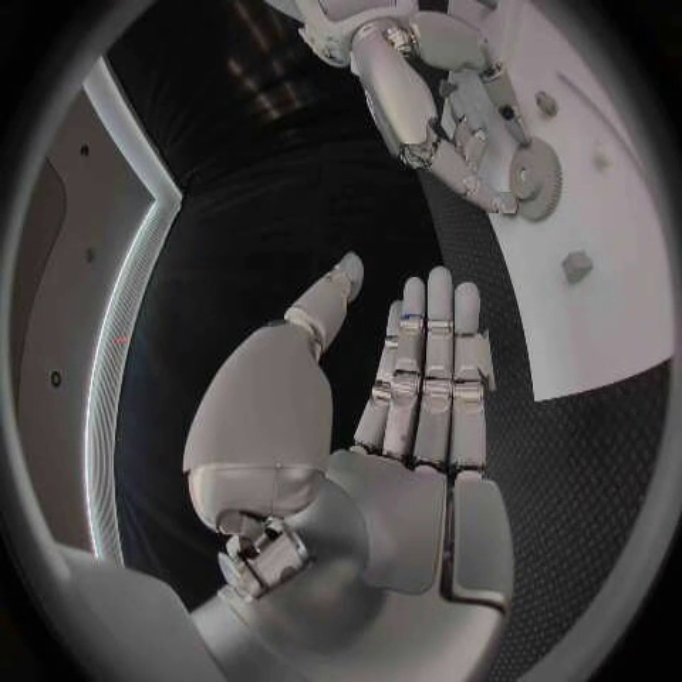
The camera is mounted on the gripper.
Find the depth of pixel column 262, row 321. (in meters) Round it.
0.73 meters
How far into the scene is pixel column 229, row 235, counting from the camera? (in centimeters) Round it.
94 centimeters
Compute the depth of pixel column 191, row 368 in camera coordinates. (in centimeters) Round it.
73 centimeters
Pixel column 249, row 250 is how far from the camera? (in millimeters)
871 millimeters
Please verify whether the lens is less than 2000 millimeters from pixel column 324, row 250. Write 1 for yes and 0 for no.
1
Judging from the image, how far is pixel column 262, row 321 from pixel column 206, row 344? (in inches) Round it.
12 inches
